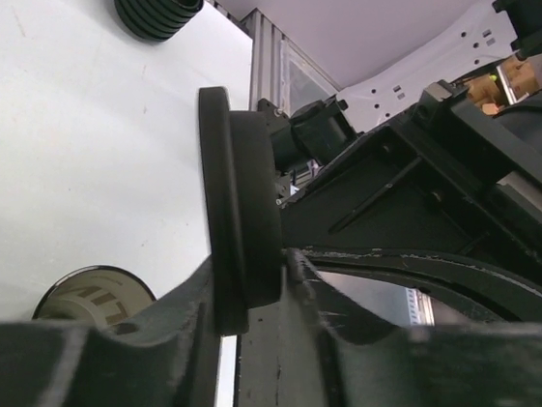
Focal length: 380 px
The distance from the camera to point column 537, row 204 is 13.2 cm.
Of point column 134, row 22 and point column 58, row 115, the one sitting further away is point column 134, row 22.
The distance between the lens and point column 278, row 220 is 12.1 cm.
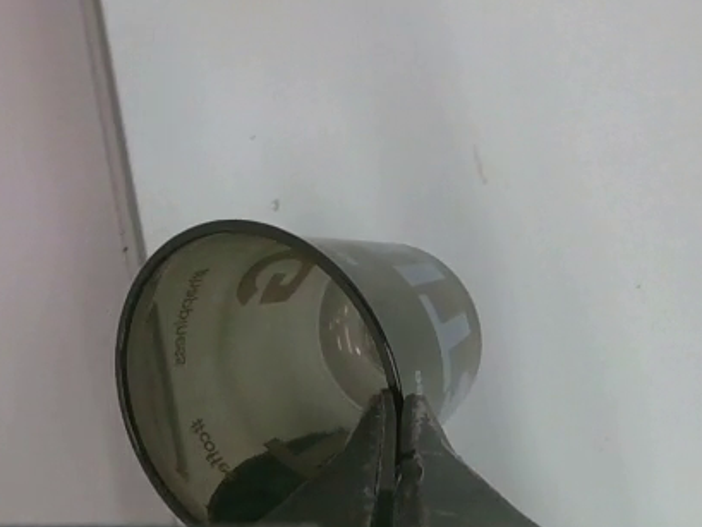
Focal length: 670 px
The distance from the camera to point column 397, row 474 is 9.3 cm.
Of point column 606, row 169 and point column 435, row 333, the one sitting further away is point column 606, row 169.
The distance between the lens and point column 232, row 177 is 47.6 cm.
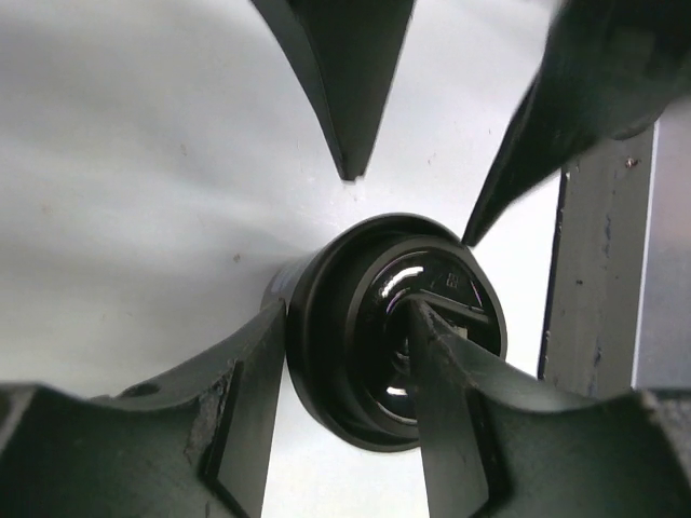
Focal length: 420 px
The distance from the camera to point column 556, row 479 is 4.9 cm.
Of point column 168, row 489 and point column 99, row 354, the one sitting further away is point column 99, row 354.
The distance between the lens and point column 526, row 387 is 7.5 cm.
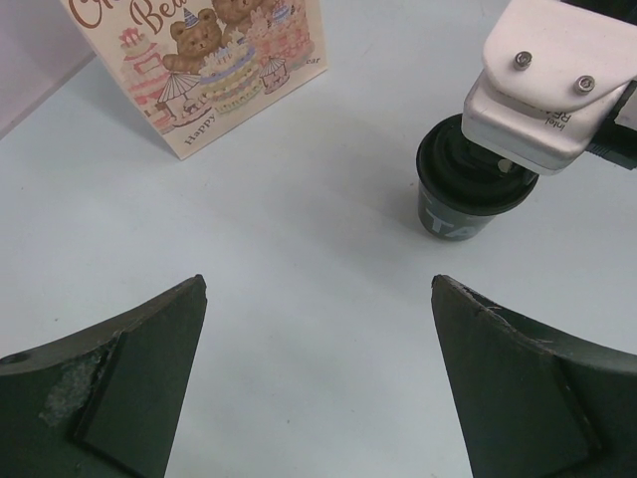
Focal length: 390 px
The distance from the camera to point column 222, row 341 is 36.0 cm.
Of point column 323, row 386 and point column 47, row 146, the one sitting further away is point column 47, row 146.
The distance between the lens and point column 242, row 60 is 38.9 cm.
